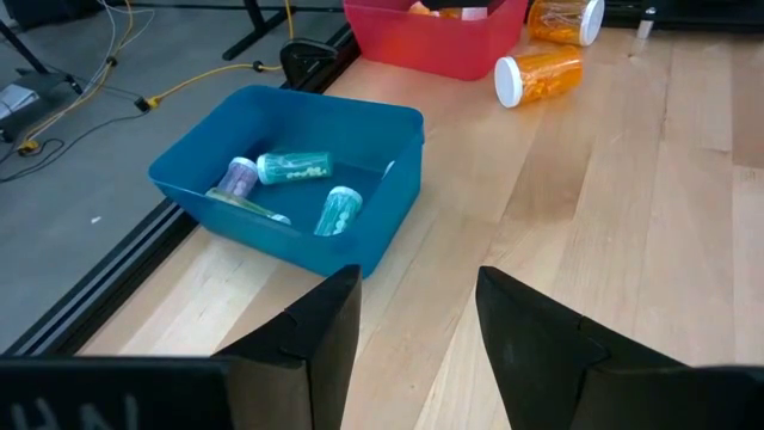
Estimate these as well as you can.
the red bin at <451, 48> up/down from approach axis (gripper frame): 8.5 centimetres up
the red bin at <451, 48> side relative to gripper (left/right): right
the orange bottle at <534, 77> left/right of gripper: right
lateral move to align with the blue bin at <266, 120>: 12.4 centimetres to the left
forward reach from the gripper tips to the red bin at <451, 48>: 34.1 centimetres
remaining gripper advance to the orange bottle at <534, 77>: 27.5 centimetres
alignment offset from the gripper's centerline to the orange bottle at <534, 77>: 12.3 centimetres to the right, 5.7 centimetres up
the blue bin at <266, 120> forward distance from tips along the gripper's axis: 27.9 centimetres
